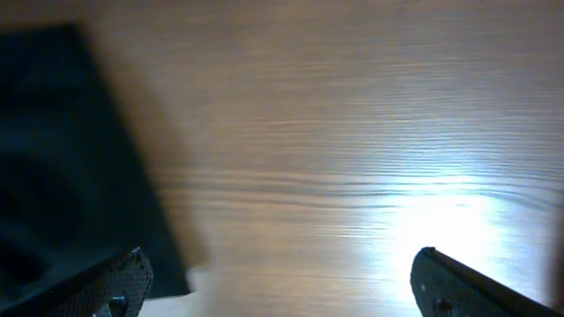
**please estimate depth for the point at (519, 21)
(Unit: centimeters)**
About 16.5 cm

**So how far is the point at (553, 108) from the point at (439, 70)? (Unit: centimeters)**
About 7.8 cm

**What distance separates the point at (519, 21) from the point at (545, 70)? (Unit: centimeters)**
About 3.5 cm

**Camera distance of the point at (28, 41)? (Unit: centimeters)**
About 19.6 cm

**How distant is the point at (377, 300) from the point at (293, 208)? (Unit: centimeters)**
About 12.0 cm

**Who's farther from the camera here, the point at (439, 70) or the point at (377, 300)?**
The point at (377, 300)

**If I'm looking through this camera, how far away is the point at (553, 108)? (Unit: centimeters)**
About 18.1 cm

